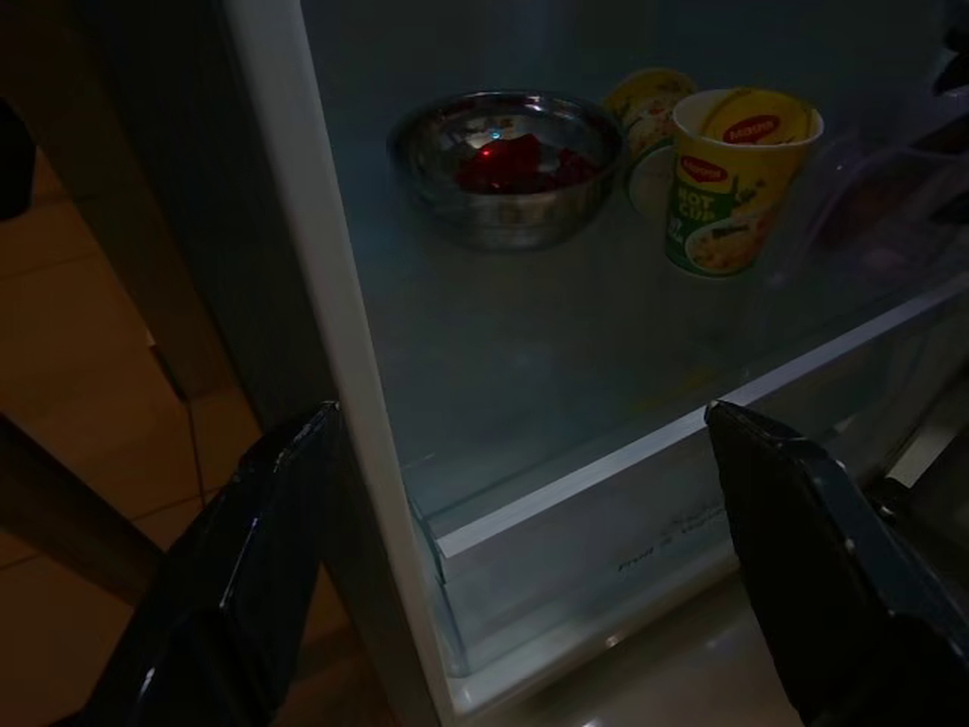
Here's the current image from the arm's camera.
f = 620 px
- Write the position of the yellow paper cup relative to the camera as x, y, z, in inches, using the axes x right, y down, z forward.
= [6.0, -4.3, 15.3]
